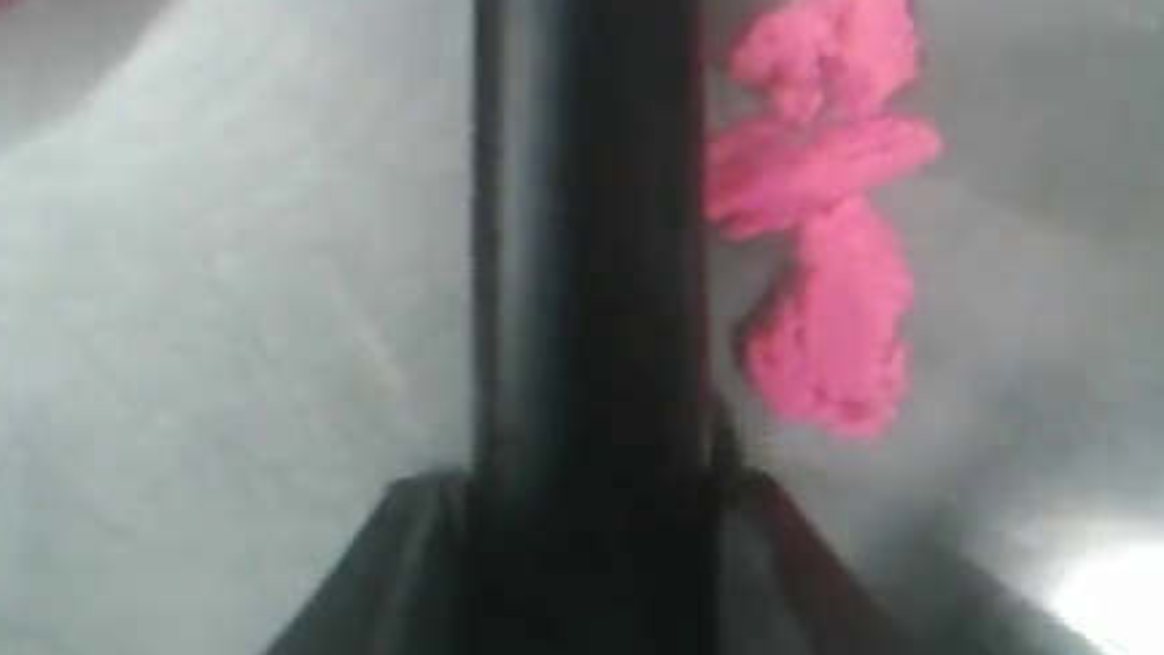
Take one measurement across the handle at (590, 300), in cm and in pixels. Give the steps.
Actual size ≈ 1.8 cm
Edges: (478, 300), (701, 300)
Size in the image = 701 − 478 = 223 px
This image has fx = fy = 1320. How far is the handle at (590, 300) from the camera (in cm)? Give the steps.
Depth = focal length × actual size / size in the image = 1320 × 1.8 / 223 = 10.7 cm
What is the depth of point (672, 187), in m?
0.104
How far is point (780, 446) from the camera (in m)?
0.124
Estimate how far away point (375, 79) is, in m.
0.114
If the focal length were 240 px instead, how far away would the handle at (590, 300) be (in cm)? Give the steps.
Depth = focal length × actual size / size in the image = 240 × 1.8 / 223 = 1.9 cm
